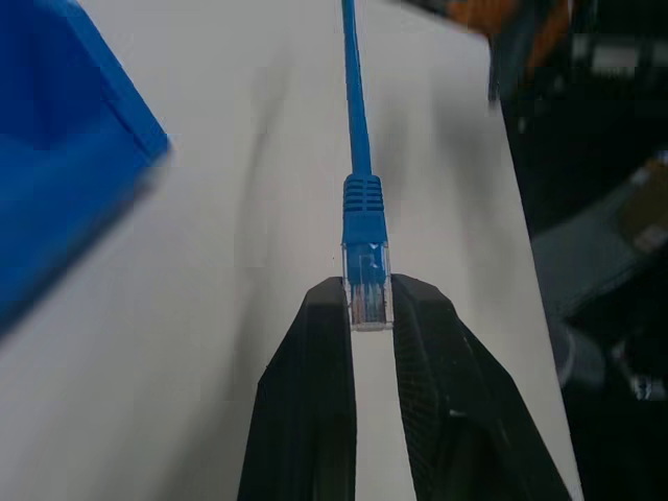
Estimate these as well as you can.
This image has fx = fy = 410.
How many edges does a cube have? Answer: 12 edges
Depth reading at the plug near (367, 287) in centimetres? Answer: around 9.5 cm
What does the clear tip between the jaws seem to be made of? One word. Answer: plastic
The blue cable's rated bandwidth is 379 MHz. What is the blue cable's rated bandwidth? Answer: 379 MHz
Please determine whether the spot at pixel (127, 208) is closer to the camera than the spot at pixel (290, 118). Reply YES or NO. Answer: YES
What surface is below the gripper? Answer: a plain white tabletop
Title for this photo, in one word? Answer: Gripped
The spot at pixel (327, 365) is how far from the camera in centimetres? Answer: around 6.6 cm
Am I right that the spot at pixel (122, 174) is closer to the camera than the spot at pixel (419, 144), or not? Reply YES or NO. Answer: YES
